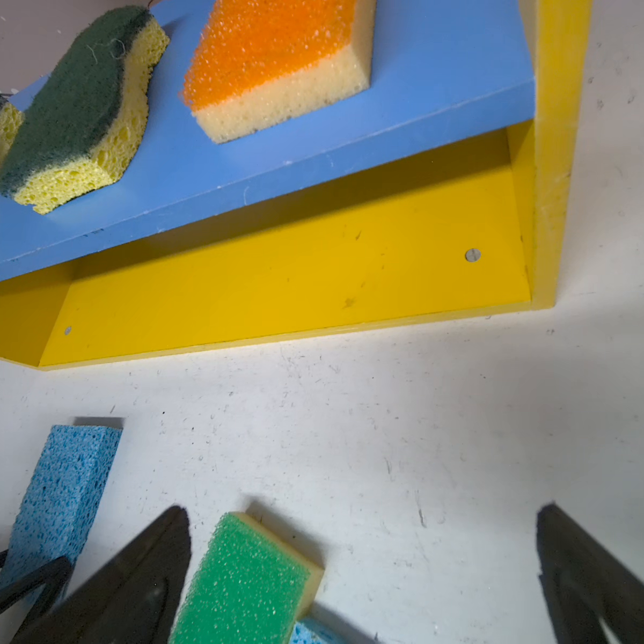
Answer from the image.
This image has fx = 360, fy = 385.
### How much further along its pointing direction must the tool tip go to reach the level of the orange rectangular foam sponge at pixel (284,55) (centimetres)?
7.8 centimetres

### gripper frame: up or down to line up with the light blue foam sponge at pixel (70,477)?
down

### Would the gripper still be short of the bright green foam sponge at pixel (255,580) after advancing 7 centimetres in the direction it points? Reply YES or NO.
NO

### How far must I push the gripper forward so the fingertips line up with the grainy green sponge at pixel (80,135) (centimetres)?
11.7 centimetres

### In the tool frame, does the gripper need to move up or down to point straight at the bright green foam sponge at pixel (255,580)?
down

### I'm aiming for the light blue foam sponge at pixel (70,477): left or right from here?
left

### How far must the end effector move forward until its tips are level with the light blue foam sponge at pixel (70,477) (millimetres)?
149 millimetres

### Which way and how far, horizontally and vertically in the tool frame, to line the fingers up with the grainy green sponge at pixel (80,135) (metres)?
left: 0.124 metres, then up: 0.082 metres

